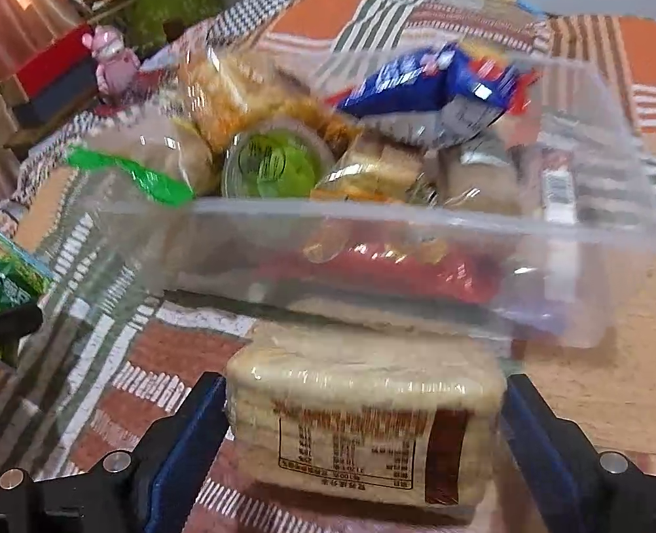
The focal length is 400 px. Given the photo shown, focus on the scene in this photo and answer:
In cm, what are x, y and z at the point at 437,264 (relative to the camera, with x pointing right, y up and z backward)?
(3.8, 0.1, -13.9)

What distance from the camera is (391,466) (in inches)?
4.00

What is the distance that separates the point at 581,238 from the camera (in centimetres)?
10.4

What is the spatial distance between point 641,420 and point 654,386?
0.02 meters

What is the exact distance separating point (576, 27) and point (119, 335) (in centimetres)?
67.9

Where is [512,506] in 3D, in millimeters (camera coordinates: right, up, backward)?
(62, -83, -111)

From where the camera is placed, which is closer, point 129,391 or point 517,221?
point 517,221

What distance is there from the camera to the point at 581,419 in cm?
12.8

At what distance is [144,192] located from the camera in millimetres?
160

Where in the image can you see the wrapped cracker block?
(367, 420)

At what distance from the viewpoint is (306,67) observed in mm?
249

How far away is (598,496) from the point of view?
2.23 inches

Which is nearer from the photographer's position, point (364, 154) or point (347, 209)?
point (347, 209)

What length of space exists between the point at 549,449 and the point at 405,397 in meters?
0.04

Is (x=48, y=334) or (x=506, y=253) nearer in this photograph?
(x=506, y=253)

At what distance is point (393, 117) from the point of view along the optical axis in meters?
0.18

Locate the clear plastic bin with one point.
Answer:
[603,236]

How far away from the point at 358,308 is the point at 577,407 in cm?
10.7

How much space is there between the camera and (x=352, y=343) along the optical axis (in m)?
0.12
